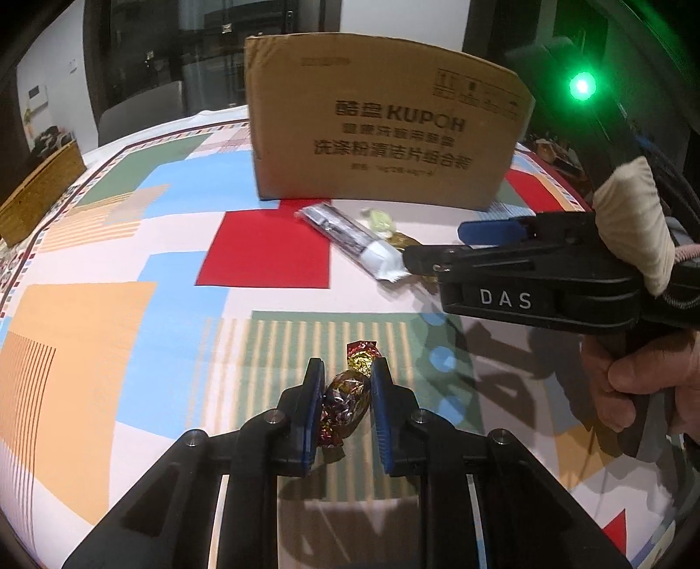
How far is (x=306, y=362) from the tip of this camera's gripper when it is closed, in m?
0.025

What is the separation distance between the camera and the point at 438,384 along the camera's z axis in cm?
13.9

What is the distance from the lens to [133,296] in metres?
0.158

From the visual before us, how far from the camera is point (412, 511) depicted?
9.7cm

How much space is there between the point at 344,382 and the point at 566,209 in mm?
428

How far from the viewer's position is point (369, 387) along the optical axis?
114 millimetres

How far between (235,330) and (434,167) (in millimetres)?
200

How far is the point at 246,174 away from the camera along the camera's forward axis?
262 mm

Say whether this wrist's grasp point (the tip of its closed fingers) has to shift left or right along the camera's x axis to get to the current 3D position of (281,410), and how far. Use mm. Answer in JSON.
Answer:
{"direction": "left", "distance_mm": 21}

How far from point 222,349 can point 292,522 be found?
0.102 m

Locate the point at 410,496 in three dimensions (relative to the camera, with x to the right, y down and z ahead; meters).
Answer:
(0.031, 0.096, 0.102)

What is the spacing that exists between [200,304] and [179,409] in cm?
7.0

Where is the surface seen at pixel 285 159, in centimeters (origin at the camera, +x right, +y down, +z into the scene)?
(-5.0, -11.2, 19.4)

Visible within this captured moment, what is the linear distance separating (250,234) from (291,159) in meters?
0.069

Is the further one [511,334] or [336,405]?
[511,334]

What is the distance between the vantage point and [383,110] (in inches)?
6.42

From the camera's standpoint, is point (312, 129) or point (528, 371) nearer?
point (528, 371)

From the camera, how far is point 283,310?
0.161 meters

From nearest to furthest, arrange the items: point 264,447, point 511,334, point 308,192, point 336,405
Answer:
point 264,447 → point 336,405 → point 511,334 → point 308,192

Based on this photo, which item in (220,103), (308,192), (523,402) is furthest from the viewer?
(220,103)

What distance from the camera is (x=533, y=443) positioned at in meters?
0.115

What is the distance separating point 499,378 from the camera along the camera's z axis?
0.463 feet

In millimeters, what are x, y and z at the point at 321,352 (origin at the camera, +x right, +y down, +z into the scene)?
(-14, 30, 147)

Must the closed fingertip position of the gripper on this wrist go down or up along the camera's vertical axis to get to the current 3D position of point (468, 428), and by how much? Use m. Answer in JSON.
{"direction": "down", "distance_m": 0.036}

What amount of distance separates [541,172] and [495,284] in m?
0.508

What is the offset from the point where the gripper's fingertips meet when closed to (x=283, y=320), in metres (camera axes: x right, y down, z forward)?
(-0.038, -0.021, 0.027)
